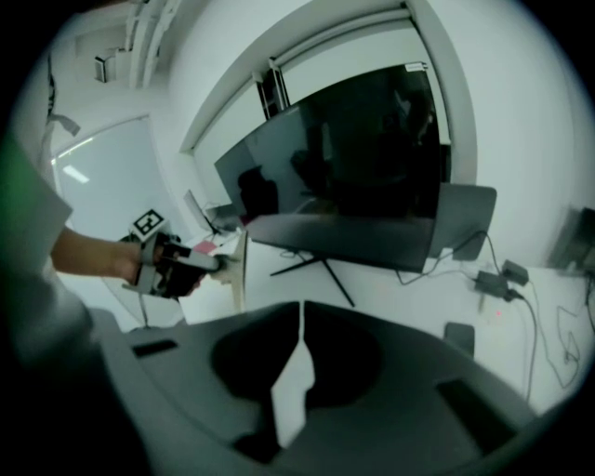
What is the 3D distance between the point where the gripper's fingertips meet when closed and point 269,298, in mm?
373

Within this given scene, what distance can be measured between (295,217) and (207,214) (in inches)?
54.08

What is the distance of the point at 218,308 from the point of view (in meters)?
0.439

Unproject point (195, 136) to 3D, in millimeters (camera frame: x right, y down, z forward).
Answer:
(-1056, -1005, 1048)

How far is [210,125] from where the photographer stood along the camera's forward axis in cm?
91.7

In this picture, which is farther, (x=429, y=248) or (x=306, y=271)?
(x=306, y=271)

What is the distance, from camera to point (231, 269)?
0.251 m

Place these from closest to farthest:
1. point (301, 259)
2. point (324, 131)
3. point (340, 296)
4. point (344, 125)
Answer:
point (344, 125)
point (324, 131)
point (340, 296)
point (301, 259)

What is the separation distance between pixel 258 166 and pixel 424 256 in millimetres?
420

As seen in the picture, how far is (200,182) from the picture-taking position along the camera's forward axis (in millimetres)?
1470

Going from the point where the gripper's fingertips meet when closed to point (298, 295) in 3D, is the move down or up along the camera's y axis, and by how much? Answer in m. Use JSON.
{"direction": "down", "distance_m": 0.133}

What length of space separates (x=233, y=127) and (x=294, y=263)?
39.75 inches

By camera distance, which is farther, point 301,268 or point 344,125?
point 301,268

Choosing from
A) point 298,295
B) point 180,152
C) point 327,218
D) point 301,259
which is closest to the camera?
point 327,218

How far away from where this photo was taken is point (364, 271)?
422 mm

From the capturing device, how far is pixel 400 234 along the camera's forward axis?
0.226m

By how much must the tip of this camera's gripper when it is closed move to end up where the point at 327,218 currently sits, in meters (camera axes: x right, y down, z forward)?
(0.067, -0.091, 0.195)

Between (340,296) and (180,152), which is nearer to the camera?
(340,296)

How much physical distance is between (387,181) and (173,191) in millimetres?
1981

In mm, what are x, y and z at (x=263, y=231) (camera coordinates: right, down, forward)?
(-132, -16, 497)

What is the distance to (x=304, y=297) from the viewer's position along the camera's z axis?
1.315 feet

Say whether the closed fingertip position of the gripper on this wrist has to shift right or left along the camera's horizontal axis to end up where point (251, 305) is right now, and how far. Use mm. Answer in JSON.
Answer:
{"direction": "left", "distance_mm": 154}

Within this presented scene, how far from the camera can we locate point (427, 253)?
0.692 feet

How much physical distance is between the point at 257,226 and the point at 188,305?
0.474m

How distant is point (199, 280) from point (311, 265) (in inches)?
14.71

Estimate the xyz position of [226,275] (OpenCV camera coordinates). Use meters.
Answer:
(-0.141, 0.077, 0.245)

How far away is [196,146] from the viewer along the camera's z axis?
120.5 cm
